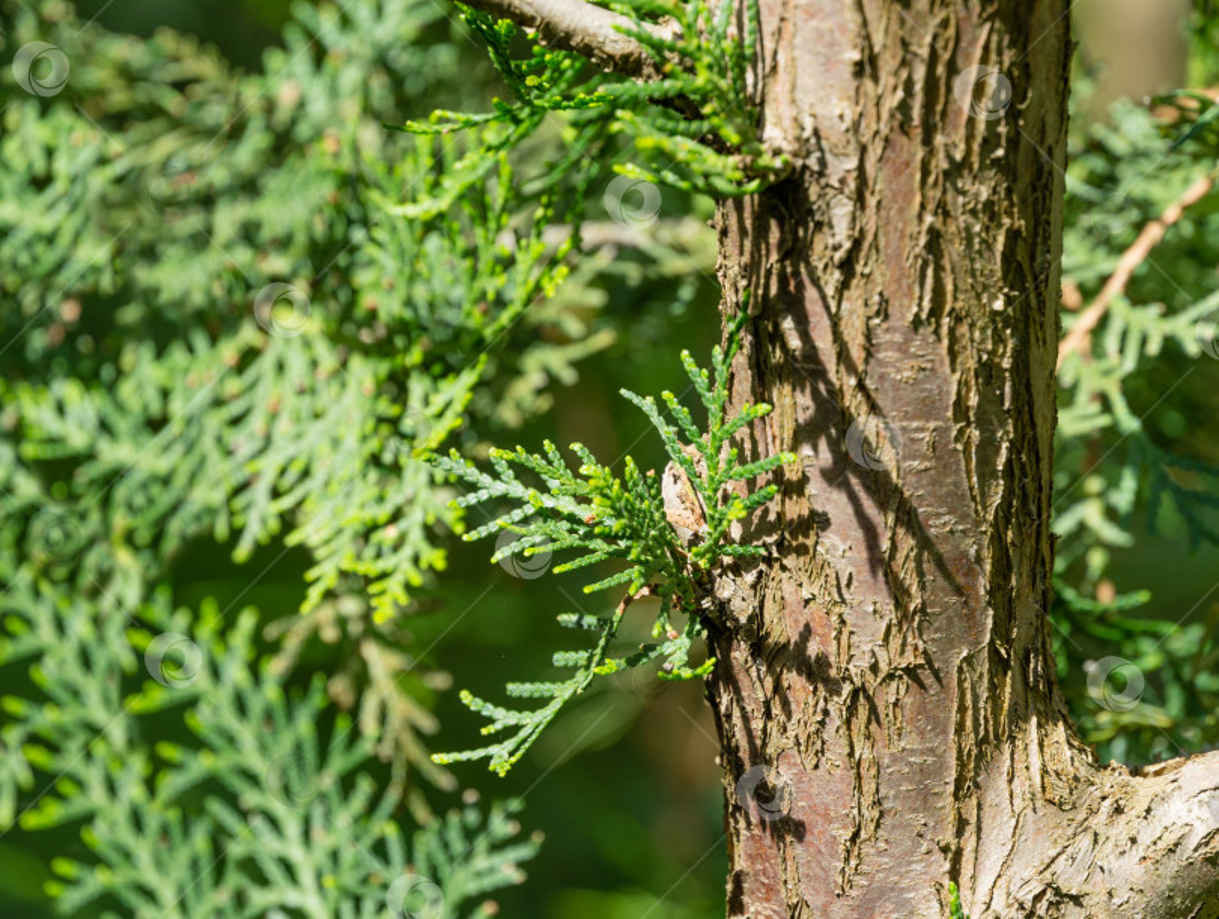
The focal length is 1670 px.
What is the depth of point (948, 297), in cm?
34.2
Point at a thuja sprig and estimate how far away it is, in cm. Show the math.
Location: (622, 537)
Edges: (468, 758), (744, 312)
Size in the image = sqrt((744 - 468)^2 + (758 - 312)^2) = 524 px
True size ≈ 11.5 cm
Distance = focal length * true size / size in the image = 1670 * 11.5 / 524 = 36.7 cm
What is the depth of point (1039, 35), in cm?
33.5
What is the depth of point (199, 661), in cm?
54.2
